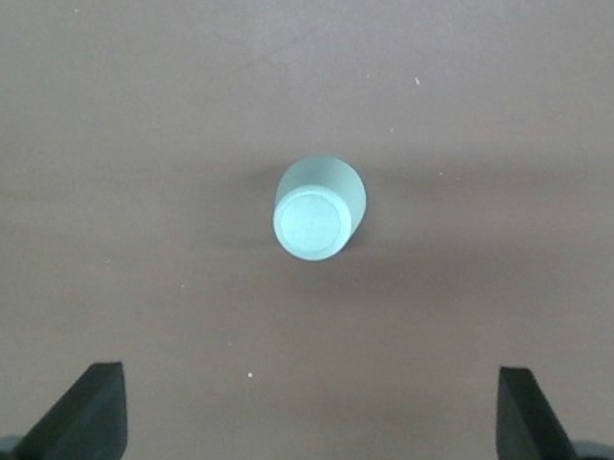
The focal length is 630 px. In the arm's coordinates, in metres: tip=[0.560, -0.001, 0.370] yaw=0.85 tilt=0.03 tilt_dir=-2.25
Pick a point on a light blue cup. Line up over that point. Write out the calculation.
Light blue cup: pixel (320, 194)
Spot straight below the gripper: (356, 172)
Offset right in the picture ≈ -0.024 m
Offset up in the picture ≈ -0.003 m
Picture right, in the arm's axes = (cos(yaw), sin(yaw)) = (cos(0.85), sin(0.85)) = (0.660, 0.751)
Picture up, in the arm's axes = (-sin(yaw), cos(yaw)) = (-0.751, 0.660)
Move = offset right · picture right + offset up · picture up = -0.024 · (0.660, 0.751) + (-0.003) · (-0.751, 0.660) = (-0.014, -0.020) m
New position = tip + move = (0.560, -0.001) + (-0.014, -0.020) = (0.546, -0.021) m
Length of the move = √((-0.014)² + (-0.020)²) = 0.024 m
Lined up before the move (within 0.02 m)? 0.024 ≥ 0.02, so no
